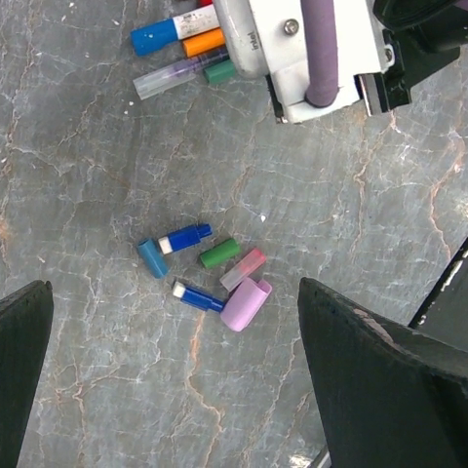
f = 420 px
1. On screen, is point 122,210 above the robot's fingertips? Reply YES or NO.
YES
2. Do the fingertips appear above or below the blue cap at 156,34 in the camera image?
below
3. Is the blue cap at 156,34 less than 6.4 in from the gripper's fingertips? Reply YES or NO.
NO
